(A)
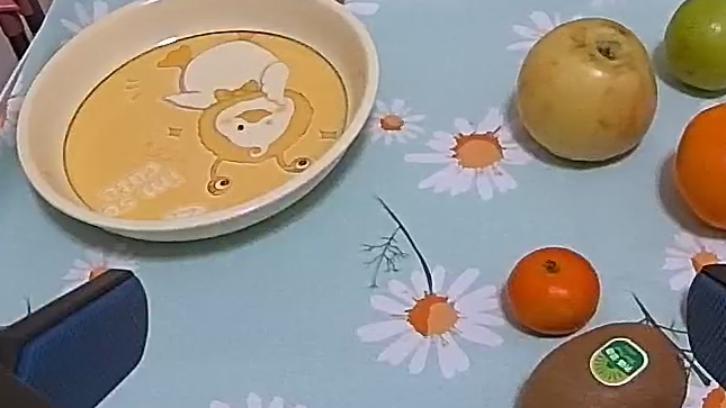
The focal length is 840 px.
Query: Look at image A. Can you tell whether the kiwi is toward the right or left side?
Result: Right
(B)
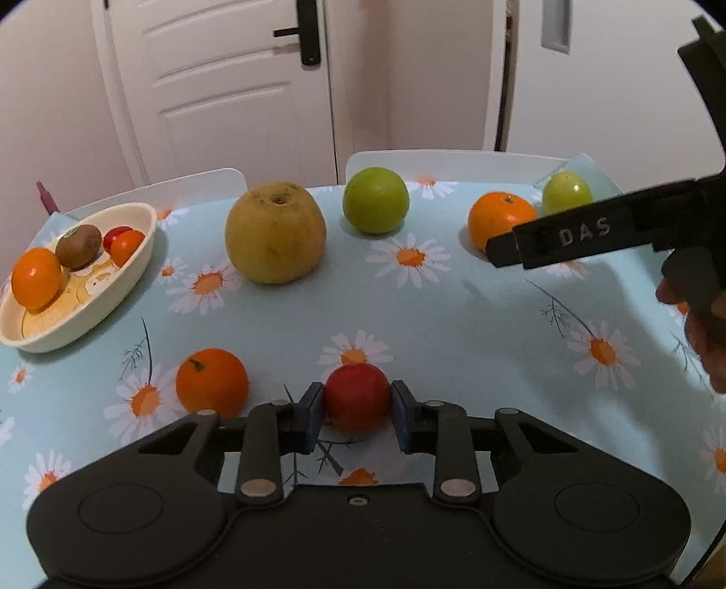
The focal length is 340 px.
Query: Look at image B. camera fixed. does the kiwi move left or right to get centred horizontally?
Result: Right
